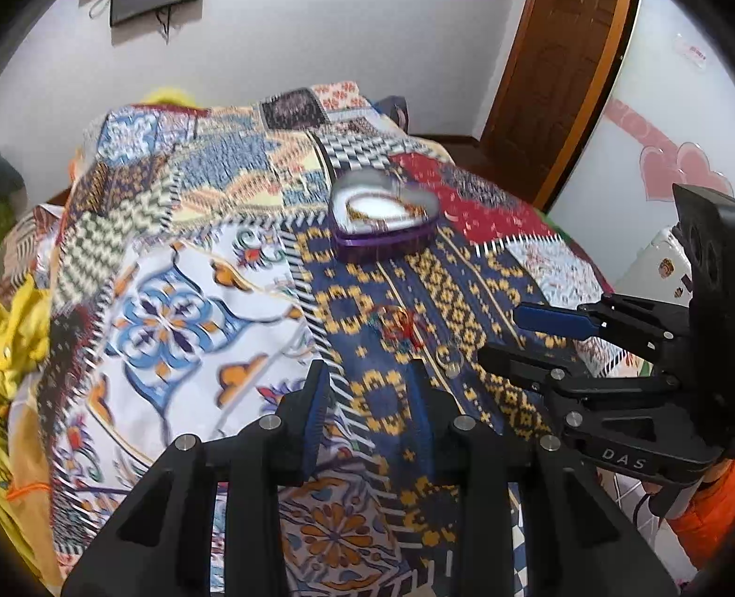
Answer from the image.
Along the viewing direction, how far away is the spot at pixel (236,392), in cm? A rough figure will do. Approximately 13 cm.
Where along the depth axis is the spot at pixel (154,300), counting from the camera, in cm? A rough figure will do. It's 15 cm away.
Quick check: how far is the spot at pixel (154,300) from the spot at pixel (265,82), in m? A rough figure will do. Estimated: 1.38 m.
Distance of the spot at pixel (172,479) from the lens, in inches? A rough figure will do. It's about 2 in away.
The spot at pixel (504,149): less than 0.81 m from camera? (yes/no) no
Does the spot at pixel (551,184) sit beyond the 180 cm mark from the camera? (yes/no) no
